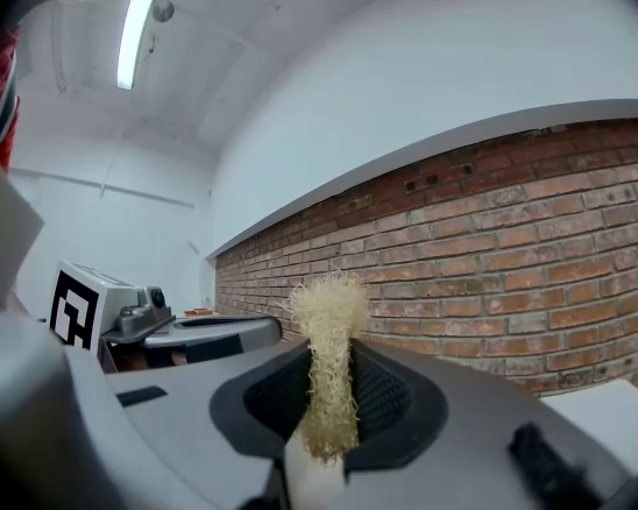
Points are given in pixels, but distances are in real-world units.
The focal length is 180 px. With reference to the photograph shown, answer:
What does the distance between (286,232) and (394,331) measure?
0.787m

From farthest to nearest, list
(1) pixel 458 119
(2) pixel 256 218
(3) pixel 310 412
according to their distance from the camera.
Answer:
(2) pixel 256 218 → (1) pixel 458 119 → (3) pixel 310 412

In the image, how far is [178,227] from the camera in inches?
77.80

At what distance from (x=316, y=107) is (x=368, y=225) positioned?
0.721 m

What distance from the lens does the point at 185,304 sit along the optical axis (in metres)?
1.892

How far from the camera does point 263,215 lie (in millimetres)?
979

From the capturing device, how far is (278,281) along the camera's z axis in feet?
3.465

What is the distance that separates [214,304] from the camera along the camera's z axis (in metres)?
2.085

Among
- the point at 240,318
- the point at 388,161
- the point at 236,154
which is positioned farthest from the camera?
the point at 236,154

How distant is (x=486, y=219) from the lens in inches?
14.78

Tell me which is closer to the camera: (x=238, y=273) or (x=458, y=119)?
(x=458, y=119)

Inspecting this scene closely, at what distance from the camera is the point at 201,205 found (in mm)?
2230

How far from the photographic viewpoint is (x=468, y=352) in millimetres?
364

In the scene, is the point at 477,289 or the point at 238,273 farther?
the point at 238,273

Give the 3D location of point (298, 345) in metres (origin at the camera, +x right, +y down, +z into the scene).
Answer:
(-0.012, 0.051, 0.093)

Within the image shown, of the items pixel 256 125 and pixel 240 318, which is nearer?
pixel 240 318

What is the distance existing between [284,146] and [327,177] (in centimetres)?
51.1

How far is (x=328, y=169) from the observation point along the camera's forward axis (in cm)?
64.9

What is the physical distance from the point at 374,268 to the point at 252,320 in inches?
21.47

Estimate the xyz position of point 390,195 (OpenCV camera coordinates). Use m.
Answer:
(0.265, -0.225, 0.604)

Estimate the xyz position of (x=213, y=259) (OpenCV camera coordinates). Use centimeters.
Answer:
(-141.5, 5.6, 219.0)

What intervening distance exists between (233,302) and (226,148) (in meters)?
2.185

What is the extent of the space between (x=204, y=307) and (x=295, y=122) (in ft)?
7.185
